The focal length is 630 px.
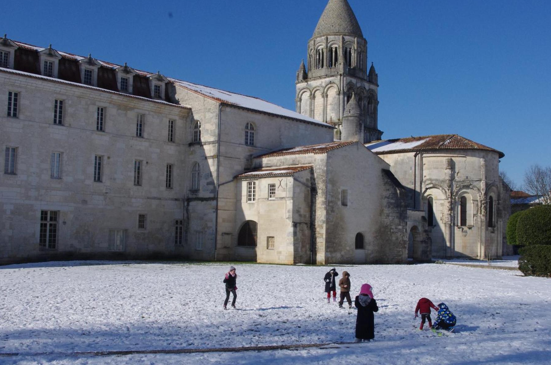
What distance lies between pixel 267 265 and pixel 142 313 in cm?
1805

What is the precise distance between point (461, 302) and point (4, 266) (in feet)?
71.3

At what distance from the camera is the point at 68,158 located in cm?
3554

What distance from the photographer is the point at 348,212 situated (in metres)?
39.2

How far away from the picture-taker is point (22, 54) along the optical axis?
35.5 m

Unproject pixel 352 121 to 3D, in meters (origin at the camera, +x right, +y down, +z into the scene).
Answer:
(6.85, -5.47, 55.56)

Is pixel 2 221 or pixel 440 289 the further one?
pixel 2 221

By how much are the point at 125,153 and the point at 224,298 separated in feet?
65.5

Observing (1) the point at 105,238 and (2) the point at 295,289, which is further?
(1) the point at 105,238

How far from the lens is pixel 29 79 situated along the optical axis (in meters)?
34.1

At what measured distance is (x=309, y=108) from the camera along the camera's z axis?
74.1 meters

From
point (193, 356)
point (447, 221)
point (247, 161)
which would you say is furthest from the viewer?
point (447, 221)

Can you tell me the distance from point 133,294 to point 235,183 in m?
19.4

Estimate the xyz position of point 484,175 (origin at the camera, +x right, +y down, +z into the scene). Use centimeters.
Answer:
(1672, -58, 4990)

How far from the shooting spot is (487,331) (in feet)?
51.7

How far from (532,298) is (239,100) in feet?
86.9

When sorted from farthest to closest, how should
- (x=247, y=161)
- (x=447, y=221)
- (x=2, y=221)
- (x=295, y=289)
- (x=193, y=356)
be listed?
(x=447, y=221) → (x=247, y=161) → (x=2, y=221) → (x=295, y=289) → (x=193, y=356)

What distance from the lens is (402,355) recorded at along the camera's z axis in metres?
12.6

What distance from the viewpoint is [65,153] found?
3542 cm

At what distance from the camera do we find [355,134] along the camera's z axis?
183 feet

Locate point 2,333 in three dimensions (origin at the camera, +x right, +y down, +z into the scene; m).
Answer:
(-6.15, 3.40, 14.18)

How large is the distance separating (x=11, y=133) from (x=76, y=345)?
76.5ft
